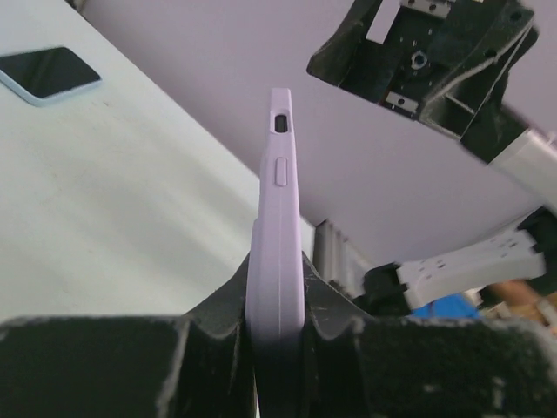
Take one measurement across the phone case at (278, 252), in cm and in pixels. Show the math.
Physical size ≈ 1.3 cm
Endpoints: (250, 252), (301, 252)
Apparent size = 301 - 250 = 51 px
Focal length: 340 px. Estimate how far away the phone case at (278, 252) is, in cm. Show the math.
Distance from the camera = focal length · physical size / apparent size = 340 · 1.3 / 51 = 8.7 cm
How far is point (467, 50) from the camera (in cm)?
27.3
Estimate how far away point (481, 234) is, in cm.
85.0
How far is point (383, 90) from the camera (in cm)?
30.8
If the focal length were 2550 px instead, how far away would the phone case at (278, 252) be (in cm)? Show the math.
Distance from the camera = focal length · physical size / apparent size = 2550 · 1.3 / 51 = 65.0 cm
